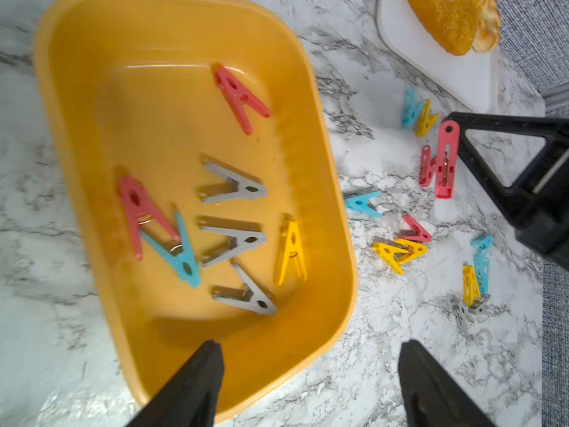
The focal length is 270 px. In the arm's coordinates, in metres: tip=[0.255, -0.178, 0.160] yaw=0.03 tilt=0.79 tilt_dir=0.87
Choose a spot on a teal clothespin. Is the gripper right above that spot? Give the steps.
Teal clothespin: at (181, 263)
Going straight down, the gripper lands at: (204, 282)
Error right in the picture ≈ -0.019 m
Error up in the picture ≈ 0.017 m
Picture right, in the arm's axes = (cos(yaw), sin(yaw)) = (cos(0.03), sin(0.03)) = (1.000, 0.030)
Picture up, in the arm's axes = (-sin(yaw), cos(yaw)) = (-0.030, 1.000)
Move = error right × picture right + error up × picture up = -0.019 × (1.000, 0.030) + 0.017 × (-0.030, 1.000) = (-0.020, 0.016) m
Goal = tip + move = (0.255, -0.178) + (-0.020, 0.016) = (0.235, -0.162) m
Length of the move = √((-0.020)² + 0.016²) = 0.026 m
Lined up (within 0.02 m)? 0.026 ≥ 0.02, so no
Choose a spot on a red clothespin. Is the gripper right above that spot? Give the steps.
Red clothespin: at (237, 94)
Going straight down, the gripper lands at: (204, 282)
Error right in the picture ≈ 0.020 m
Error up in the picture ≈ 0.145 m
Picture right, in the arm's axes = (cos(yaw), sin(yaw)) = (cos(0.03), sin(0.03)) = (1.000, 0.030)
Picture up, in the arm's axes = (-sin(yaw), cos(yaw)) = (-0.030, 1.000)
Move = error right × picture right + error up × picture up = 0.020 × (1.000, 0.030) + 0.145 × (-0.030, 1.000) = (0.016, 0.146) m
Goal = tip + move = (0.255, -0.178) + (0.016, 0.146) = (0.271, -0.032) m
Length of the move = √(0.016² + 0.146²) = 0.147 m
Lined up (within 0.02 m)? 0.147 ≥ 0.02, so no
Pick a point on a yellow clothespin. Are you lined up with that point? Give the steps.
Yellow clothespin: at (384, 251)
Going straight down, the gripper lands at: (204, 282)
Error right in the picture ≈ 0.197 m
Error up in the picture ≈ 0.012 m
Picture right, in the arm's axes = (cos(yaw), sin(yaw)) = (cos(0.03), sin(0.03)) = (1.000, 0.030)
Picture up, in the arm's axes = (-sin(yaw), cos(yaw)) = (-0.030, 1.000)
Move = error right × picture right + error up × picture up = 0.197 × (1.000, 0.030) + 0.012 × (-0.030, 1.000) = (0.197, 0.018) m
Goal = tip + move = (0.255, -0.178) + (0.197, 0.018) = (0.452, -0.160) m
Length of the move = √(0.197² + 0.018²) = 0.198 m
Lined up (within 0.02 m)? 0.198 ≥ 0.02, so no
